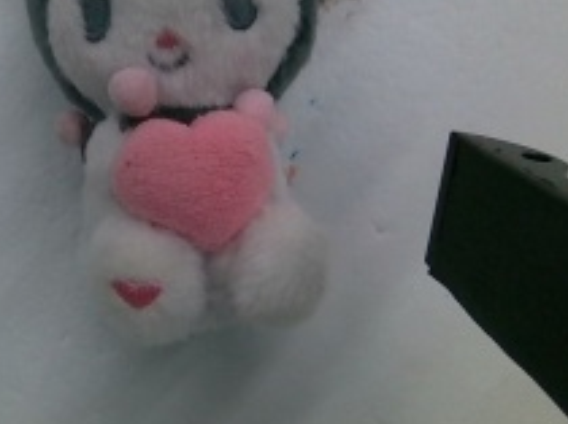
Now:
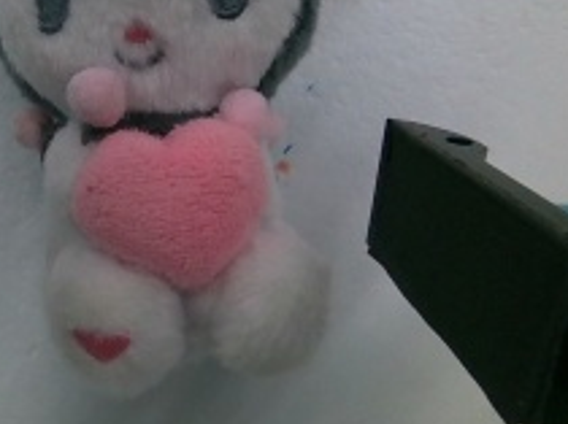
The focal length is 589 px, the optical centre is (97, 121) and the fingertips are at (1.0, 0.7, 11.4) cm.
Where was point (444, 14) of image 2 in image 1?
[428, 39]
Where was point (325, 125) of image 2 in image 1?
[327, 134]
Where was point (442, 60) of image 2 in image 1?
[427, 78]
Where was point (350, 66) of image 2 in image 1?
[347, 83]
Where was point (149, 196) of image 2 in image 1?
[177, 167]
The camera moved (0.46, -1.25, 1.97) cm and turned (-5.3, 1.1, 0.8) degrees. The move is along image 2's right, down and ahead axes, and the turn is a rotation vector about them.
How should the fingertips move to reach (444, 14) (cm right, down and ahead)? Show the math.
Match in image 1: (428, 39)
Lens distortion: small
Without the rotation = (428, 39) rotated by (5.3, -1.1, -0.8) degrees = (417, -21)
Shift in y = -21 - 14 = -35 px
Pixels from centre = -21 - 121 = -142 px
Depth = (focal length · move down - pixels from centre · move ahead) / shift = (589 · (-1.25) - (-142) · 1.97) / (-35) = (-736.25 - (-279.74)) / (-35) = -456.51 / (-35) = 13.0 cm
Right of the camera = (x - centre x) · depth / focal length = (444 - 97) · 13.0 / 589 = 7.7 cm
Down from the camera = (y - centre y) · depth / focal length = (14 - 121) · 13.0 / 589 = -2.4 cm
Offset = (right, down, depth) - fingertips = (7.7, -2.4, 13.0) - (1.0, 0.7, 11.4) = (6.7, -3.1, 1.6) cm
Would closing now pinch that exact spot? no
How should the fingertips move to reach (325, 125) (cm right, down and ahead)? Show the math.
Match in image 1: (327, 134)
Lens distortion: small
Without the rotation = (327, 134) rotated by (5.3, -1.1, -0.8) degrees = (314, 76)
Shift in y = 76 - 125 = -49 px
Pixels from centre = 76 - 121 = -45 px
Depth = (focal length · move down - pixels from centre · move ahead) / shift = (589 · (-1.25) - (-45) · 1.97) / (-49) = (-736.25 - (-88.65)) / (-49) = -647.6 / (-49) = 13.2 cm
Right of the camera = (x - centre x) · depth / focal length = (325 - 97) · 13.2 / 589 = 5.1 cm
Down from the camera = (y - centre y) · depth / focal length = (125 - 121) · 13.2 / 589 = 0.1 cm
Offset = (right, down, depth) - fingertips = (5.1, 0.1, 13.2) - (1.0, 0.7, 11.4) = (4.1, -0.6, 1.8) cm
Would closing now pinch that exact spot? no
